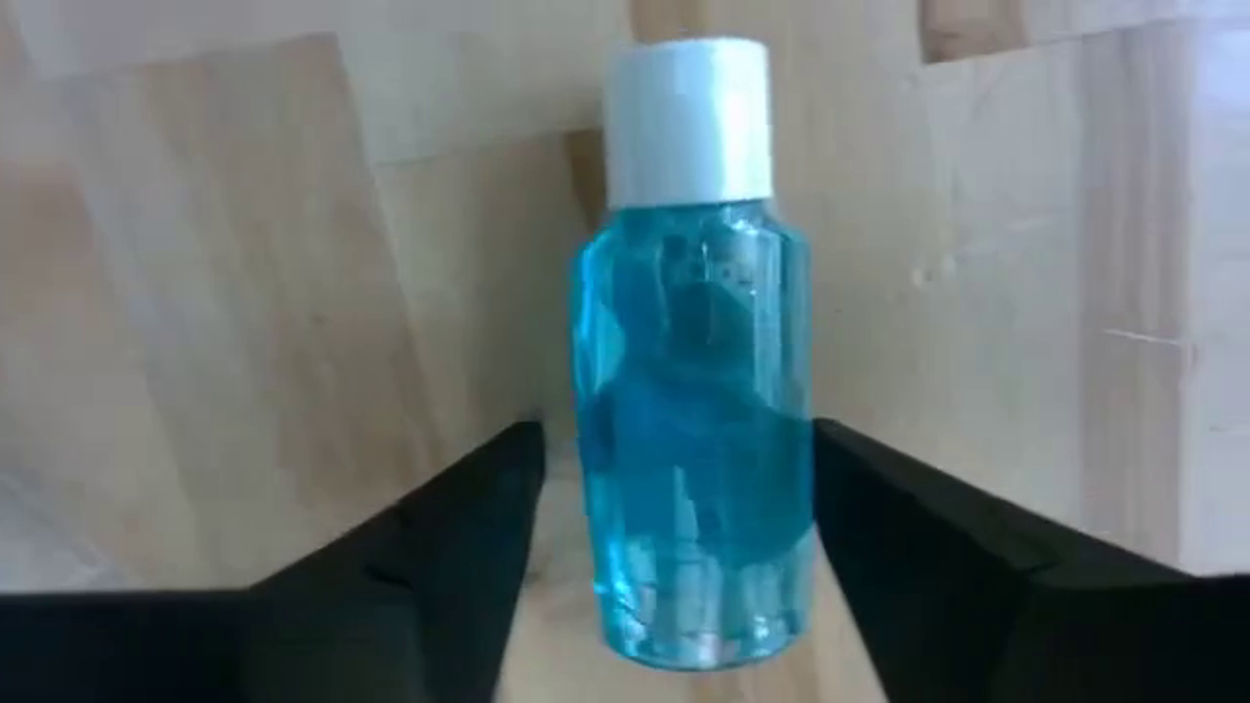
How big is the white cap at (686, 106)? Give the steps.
Physical size ~ 1.7 cm
Edge pixels: (683, 42), (692, 204)
Size in pixels = sqrt((692 - 683)**2 + (204 - 42)**2) = 162 px
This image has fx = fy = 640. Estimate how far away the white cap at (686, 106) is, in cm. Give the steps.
Distance from the camera = focal length * physical size / size in pixels = 640 * 1.7 / 162 = 6.7 cm
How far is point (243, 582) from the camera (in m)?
0.098
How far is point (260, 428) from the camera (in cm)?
9.2
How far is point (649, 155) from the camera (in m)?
0.072
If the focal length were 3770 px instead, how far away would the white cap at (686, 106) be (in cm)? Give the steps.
Distance from the camera = focal length * physical size / size in pixels = 3770 * 1.7 / 162 = 39.6 cm
